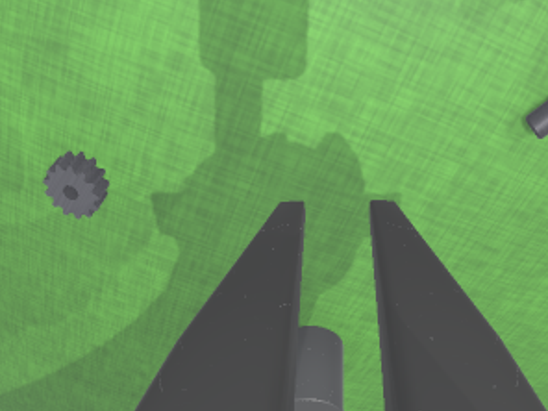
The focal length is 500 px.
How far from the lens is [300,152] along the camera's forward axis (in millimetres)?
226

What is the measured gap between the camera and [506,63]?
189 millimetres

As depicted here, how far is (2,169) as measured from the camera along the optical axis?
255 mm

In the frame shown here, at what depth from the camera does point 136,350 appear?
13.17 inches

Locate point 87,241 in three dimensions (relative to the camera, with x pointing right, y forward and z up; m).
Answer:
(-0.108, 0.277, -0.023)

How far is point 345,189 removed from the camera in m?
0.235

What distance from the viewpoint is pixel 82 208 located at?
9.58 inches

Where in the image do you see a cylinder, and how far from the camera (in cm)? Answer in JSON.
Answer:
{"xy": [319, 380], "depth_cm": 26.4}

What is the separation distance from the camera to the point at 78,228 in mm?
272

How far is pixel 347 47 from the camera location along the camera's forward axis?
0.194 meters

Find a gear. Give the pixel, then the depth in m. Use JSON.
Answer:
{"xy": [76, 176], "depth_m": 0.232}
